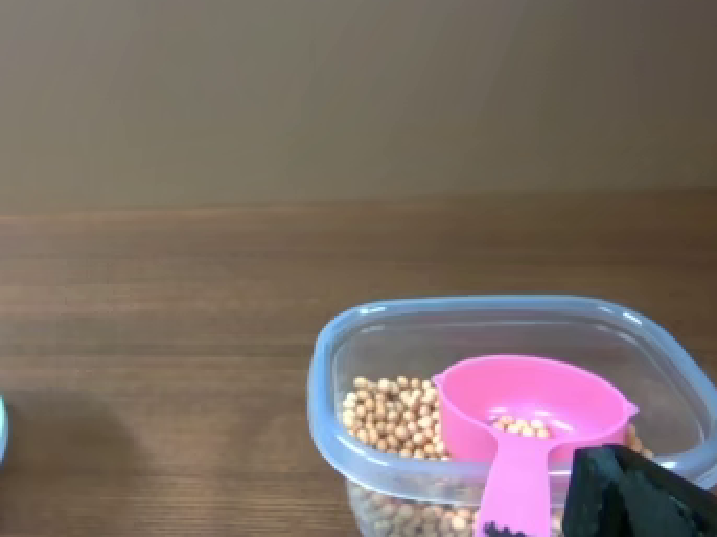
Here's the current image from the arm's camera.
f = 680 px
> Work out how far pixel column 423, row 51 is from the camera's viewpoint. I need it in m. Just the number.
0.568
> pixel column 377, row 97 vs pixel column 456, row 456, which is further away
pixel column 377, row 97
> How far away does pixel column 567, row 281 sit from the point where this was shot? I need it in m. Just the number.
0.510
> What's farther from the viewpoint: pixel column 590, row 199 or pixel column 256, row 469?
pixel column 590, row 199
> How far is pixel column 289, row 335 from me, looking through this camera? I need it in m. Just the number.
0.446
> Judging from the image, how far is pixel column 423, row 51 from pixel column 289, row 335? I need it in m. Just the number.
0.274
